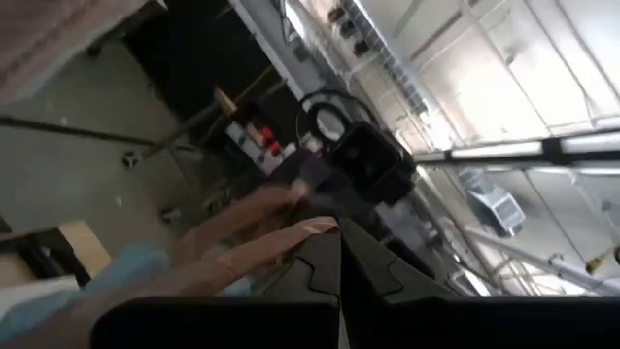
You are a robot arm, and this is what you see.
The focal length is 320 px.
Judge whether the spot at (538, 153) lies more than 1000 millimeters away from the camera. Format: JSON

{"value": true}

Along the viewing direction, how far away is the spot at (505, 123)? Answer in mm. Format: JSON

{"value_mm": 3083}

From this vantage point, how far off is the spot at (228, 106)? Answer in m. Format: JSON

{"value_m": 2.710}

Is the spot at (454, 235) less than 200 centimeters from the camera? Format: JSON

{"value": false}

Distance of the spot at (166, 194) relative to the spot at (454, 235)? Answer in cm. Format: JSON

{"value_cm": 413.7}

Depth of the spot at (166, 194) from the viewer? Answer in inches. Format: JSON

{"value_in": 117.4}

